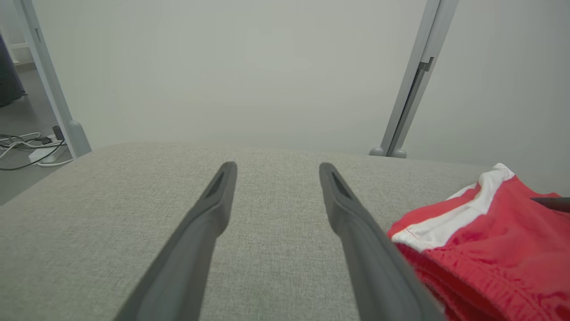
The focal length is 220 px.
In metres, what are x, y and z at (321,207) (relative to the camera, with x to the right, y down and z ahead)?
(0.040, 0.058, 0.237)

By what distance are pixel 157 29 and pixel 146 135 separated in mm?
320

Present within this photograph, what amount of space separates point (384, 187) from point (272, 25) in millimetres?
445

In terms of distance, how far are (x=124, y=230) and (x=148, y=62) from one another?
529 millimetres

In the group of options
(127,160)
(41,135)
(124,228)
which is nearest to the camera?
(124,228)

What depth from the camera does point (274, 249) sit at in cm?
18.7

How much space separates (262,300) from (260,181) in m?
0.140

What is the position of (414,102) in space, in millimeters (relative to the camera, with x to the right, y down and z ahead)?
(352, -137, 585)

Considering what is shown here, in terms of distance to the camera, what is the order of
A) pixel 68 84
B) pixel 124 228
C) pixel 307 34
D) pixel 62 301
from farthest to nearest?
pixel 68 84 > pixel 307 34 > pixel 124 228 > pixel 62 301

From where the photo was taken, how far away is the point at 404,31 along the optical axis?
501mm

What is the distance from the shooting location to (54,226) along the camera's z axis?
19.8 cm

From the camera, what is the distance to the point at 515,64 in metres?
0.515

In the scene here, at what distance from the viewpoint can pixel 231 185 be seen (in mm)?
93

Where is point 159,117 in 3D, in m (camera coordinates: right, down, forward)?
(-0.375, -0.107, 0.649)

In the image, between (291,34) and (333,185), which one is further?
(291,34)

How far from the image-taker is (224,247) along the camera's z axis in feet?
0.612

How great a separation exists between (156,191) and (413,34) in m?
0.609

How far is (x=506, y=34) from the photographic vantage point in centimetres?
48.5

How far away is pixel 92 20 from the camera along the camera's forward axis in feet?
1.713

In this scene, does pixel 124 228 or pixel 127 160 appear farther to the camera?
pixel 127 160

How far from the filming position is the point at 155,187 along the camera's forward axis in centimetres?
25.4

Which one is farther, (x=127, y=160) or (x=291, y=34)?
(x=291, y=34)

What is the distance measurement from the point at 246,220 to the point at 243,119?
1.509 ft
